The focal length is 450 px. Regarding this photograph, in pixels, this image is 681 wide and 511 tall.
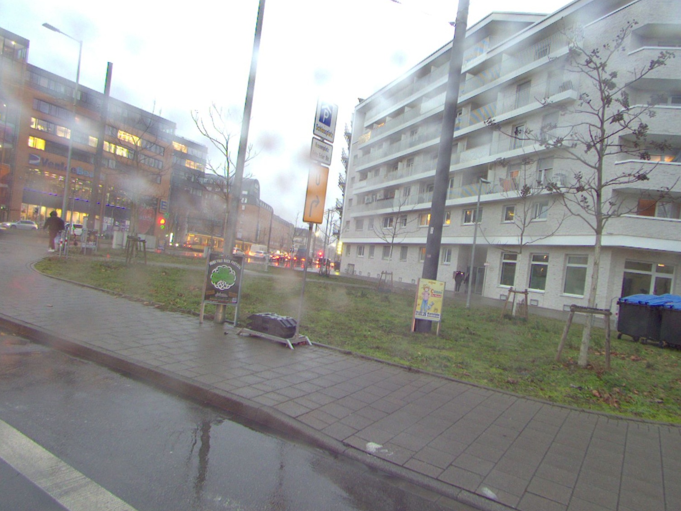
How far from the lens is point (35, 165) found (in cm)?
8045

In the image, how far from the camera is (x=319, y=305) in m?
13.5

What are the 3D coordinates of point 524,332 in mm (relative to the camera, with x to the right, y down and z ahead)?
(5071, 2038, 12102)

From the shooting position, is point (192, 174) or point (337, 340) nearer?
point (337, 340)

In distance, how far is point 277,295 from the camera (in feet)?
48.1

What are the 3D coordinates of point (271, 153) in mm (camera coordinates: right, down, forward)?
(-1062, -1509, 6961)

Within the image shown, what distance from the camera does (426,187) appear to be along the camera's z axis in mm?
42405

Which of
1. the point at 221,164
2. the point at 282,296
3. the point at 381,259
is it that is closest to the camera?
the point at 221,164

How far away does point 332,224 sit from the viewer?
7.12 m

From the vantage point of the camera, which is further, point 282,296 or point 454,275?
point 454,275

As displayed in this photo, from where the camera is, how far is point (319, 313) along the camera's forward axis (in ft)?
38.1

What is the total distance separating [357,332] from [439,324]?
2114 mm

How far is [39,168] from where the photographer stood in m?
81.3

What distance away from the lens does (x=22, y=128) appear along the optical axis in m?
78.7

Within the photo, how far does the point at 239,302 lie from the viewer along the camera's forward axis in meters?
8.33

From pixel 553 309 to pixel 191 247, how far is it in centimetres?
6191

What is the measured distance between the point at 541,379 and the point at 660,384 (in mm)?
2178

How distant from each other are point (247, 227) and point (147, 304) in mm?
3760

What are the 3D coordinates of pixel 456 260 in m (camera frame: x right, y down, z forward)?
(9.56, 0.43, 36.60)

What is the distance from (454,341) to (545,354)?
1.84 meters

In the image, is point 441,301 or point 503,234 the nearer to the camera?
point 441,301

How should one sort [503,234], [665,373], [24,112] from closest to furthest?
1. [665,373]
2. [503,234]
3. [24,112]

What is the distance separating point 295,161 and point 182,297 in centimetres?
572
